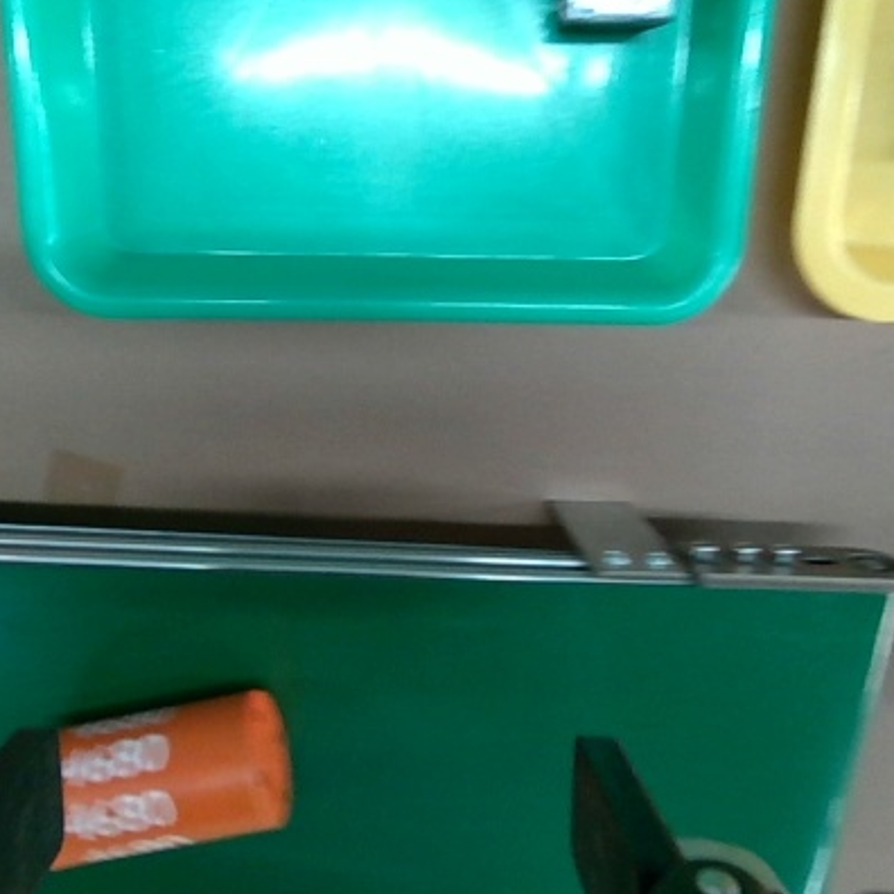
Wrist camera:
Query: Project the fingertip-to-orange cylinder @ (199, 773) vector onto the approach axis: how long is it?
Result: 114 millimetres.
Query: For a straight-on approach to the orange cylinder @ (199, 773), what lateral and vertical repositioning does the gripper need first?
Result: 48 millimetres left, 62 millimetres down.
